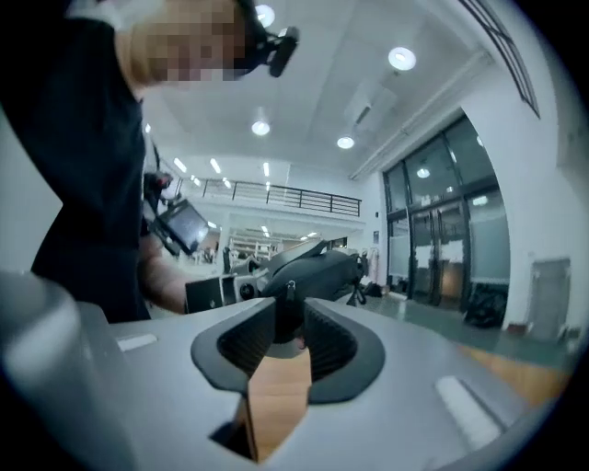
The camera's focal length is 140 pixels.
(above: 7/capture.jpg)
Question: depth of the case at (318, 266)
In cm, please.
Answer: 14 cm

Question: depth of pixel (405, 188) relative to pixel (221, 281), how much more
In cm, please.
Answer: 319 cm

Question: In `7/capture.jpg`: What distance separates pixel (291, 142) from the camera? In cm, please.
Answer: 409 cm

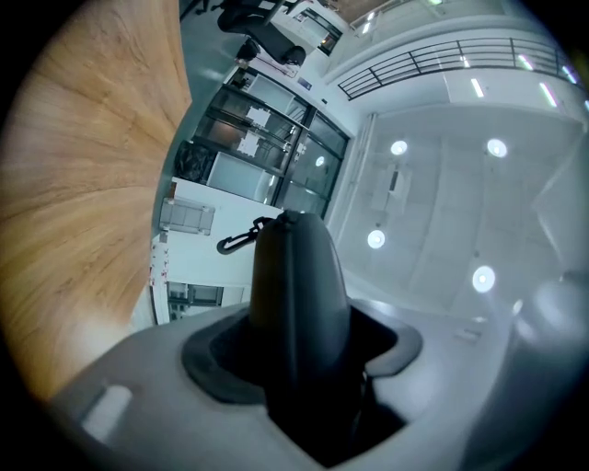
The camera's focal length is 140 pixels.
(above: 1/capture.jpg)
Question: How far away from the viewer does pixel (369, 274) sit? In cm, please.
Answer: 358 cm

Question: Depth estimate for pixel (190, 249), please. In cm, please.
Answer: 240 cm

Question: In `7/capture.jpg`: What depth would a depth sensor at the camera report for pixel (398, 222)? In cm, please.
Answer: 363 cm

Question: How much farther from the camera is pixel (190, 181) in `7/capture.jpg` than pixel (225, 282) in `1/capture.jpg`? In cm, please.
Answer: 140 cm

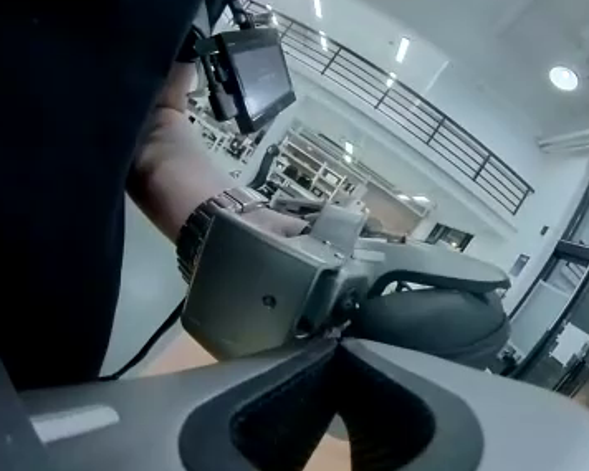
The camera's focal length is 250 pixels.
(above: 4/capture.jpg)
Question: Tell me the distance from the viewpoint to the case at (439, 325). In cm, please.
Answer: 11 cm

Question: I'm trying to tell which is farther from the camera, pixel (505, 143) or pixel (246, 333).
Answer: pixel (505, 143)

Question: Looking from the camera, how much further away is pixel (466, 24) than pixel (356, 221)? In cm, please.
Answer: 247 cm

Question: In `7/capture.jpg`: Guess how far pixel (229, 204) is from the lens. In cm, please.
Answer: 430 cm

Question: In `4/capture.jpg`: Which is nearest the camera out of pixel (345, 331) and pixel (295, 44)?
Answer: pixel (345, 331)

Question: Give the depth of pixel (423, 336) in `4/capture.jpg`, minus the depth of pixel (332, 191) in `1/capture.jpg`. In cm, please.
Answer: -437 cm

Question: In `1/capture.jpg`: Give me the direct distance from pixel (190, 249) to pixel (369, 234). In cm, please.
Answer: 446 cm

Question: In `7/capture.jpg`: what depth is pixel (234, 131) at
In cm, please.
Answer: 362 cm

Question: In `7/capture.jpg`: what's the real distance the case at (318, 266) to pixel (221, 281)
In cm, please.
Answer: 10 cm

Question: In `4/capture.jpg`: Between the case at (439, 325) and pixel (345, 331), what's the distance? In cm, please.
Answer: 5 cm

